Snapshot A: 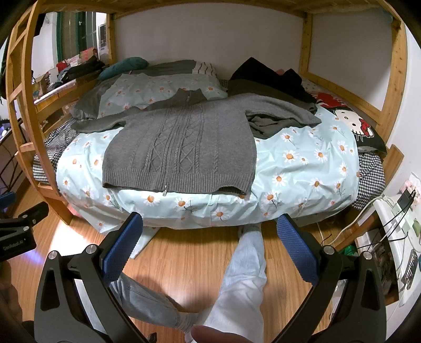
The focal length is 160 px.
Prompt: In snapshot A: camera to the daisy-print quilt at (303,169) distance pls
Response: 53.5 cm

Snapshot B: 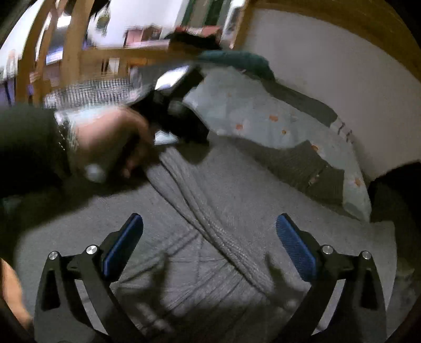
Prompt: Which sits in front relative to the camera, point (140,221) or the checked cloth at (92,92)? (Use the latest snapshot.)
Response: point (140,221)

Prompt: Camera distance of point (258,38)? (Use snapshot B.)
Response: 89.7 cm

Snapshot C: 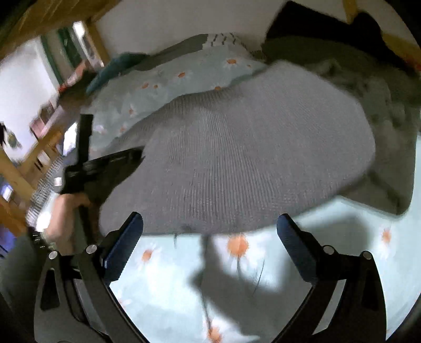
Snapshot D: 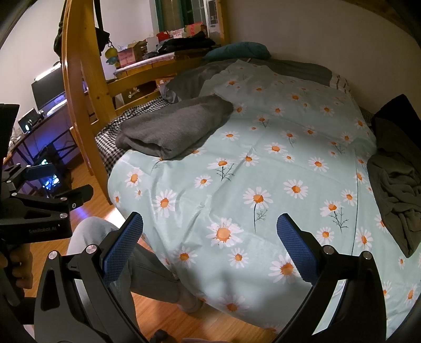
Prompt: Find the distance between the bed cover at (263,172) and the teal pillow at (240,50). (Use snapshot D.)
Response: 88.8 cm

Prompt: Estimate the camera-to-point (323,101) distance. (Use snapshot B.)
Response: 79.9 cm

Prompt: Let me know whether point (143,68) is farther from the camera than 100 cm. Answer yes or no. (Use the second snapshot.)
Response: no

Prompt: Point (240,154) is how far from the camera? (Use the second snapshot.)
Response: 27.7 cm

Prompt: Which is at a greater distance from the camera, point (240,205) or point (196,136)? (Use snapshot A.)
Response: point (196,136)

